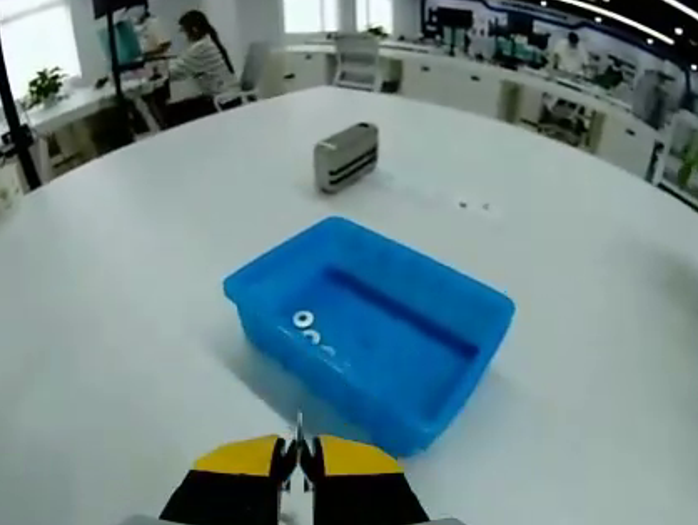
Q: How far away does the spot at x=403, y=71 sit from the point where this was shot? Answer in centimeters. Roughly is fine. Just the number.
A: 243
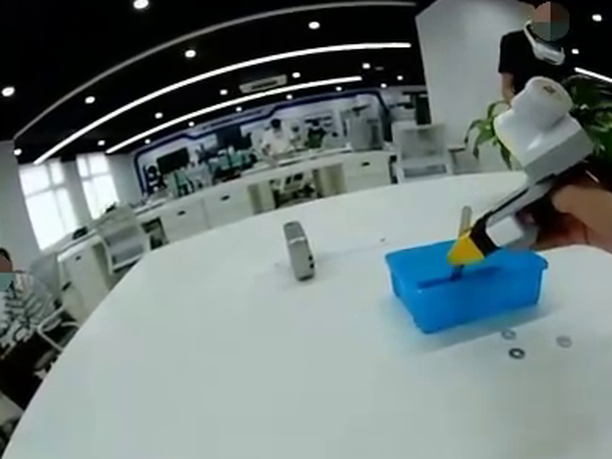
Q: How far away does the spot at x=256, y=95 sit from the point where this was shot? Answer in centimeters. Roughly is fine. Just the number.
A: 526
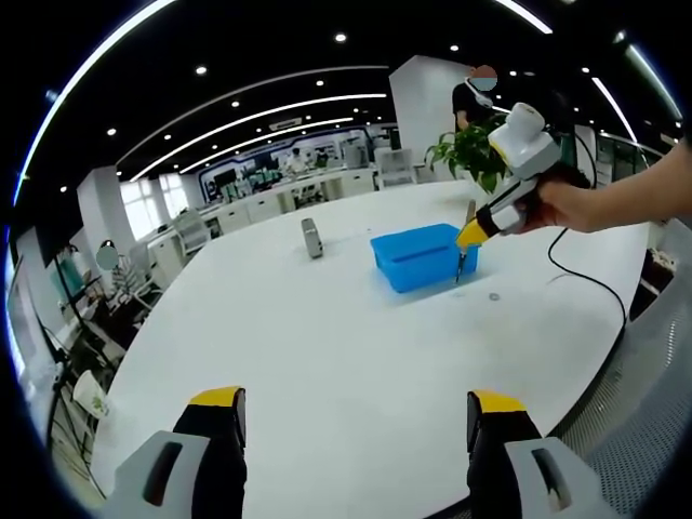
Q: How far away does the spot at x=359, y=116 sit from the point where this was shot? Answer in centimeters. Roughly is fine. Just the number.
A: 437
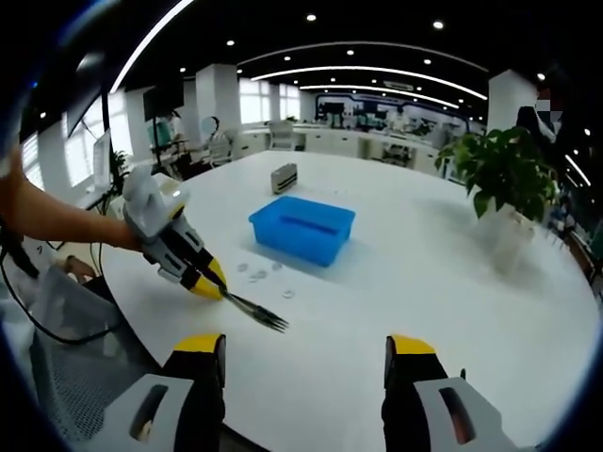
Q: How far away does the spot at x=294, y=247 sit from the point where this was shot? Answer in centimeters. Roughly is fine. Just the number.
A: 33
